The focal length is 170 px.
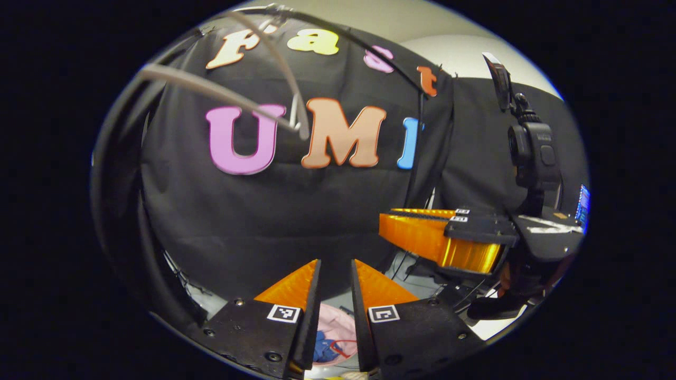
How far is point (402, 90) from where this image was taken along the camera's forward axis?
62.4 centimetres

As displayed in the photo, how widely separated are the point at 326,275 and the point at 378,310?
84.4 cm

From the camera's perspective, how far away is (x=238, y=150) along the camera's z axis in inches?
19.10

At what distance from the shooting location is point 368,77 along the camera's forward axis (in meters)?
0.545

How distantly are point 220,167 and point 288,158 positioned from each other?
0.249 m

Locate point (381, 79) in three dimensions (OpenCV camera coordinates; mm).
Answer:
(195, -571, 567)

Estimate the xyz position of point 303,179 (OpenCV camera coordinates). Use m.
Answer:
(-0.121, -0.059, 0.595)

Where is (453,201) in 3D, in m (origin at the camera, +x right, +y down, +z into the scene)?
(0.649, 0.053, 0.774)

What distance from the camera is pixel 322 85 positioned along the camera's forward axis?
1.596ft

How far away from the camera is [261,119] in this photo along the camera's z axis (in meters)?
0.475

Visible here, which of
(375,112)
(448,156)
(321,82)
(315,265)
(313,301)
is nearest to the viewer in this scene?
(313,301)

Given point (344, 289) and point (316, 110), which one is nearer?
point (316, 110)

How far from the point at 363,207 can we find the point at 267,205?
15.86 inches

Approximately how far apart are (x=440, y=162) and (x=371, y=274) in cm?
91.2

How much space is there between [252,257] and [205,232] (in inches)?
9.26

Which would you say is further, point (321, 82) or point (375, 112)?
point (375, 112)

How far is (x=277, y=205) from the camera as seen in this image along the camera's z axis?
1.933 feet

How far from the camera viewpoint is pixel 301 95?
46.5cm

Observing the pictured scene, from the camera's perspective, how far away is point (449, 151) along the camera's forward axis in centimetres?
75.8

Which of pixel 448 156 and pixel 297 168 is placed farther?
pixel 448 156

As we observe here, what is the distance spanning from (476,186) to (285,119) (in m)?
1.029

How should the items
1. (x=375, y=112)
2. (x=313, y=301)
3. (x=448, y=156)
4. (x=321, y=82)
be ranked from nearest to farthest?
(x=313, y=301)
(x=321, y=82)
(x=375, y=112)
(x=448, y=156)

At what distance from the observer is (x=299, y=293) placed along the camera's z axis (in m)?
0.101
